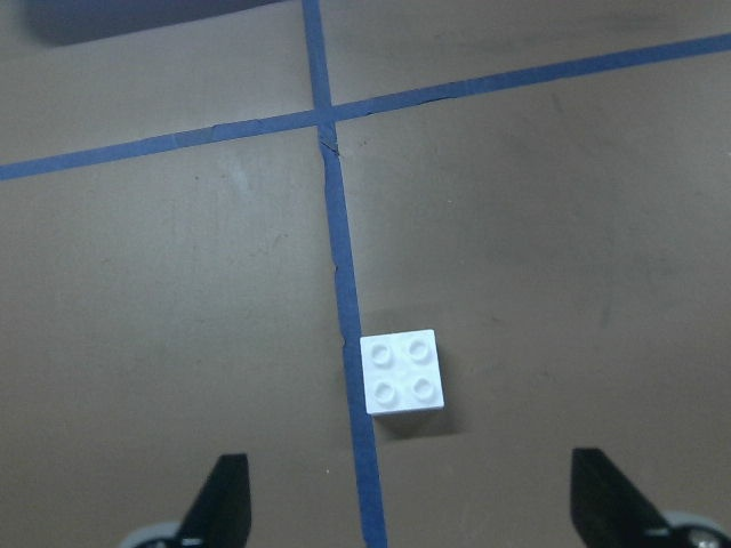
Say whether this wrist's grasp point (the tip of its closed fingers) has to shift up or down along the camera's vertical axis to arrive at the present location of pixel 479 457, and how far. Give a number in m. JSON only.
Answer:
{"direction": "down", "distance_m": 0.020}

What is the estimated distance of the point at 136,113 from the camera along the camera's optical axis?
11.94 inches

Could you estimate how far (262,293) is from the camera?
260mm

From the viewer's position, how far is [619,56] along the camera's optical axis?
275 millimetres

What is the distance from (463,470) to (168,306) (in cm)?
16.0

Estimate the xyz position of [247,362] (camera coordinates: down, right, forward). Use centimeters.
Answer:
(4.2, -5.7, 25.1)

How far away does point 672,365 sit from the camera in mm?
226

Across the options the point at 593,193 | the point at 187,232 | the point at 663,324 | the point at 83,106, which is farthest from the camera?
the point at 83,106

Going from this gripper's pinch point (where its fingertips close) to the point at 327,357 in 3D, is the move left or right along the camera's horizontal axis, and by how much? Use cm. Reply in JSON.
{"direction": "left", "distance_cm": 3.1}

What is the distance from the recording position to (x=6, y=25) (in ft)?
1.108

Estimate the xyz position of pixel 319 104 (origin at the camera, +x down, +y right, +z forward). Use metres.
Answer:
(-0.092, -0.026, 0.290)

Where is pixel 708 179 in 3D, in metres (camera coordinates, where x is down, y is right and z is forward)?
(-0.044, 0.160, 0.249)

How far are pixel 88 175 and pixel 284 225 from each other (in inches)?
4.71

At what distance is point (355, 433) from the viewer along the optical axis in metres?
0.235

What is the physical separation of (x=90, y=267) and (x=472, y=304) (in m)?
0.196

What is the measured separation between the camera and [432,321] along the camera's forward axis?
24.6 cm

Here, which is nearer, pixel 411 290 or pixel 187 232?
pixel 411 290

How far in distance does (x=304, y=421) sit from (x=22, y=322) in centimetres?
15.9

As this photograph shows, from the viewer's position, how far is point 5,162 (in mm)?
305

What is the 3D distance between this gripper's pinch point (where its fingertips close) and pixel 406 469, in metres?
0.072

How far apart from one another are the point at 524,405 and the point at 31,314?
0.813 feet

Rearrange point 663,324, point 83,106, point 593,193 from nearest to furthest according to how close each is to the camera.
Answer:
point 663,324
point 593,193
point 83,106

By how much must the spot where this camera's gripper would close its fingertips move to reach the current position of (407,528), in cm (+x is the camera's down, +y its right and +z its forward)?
(4.8, 0.5, 6.0)

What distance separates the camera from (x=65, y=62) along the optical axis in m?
0.322

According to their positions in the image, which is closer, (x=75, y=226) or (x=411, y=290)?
(x=411, y=290)

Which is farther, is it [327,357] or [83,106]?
[83,106]

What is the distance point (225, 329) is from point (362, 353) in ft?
0.246
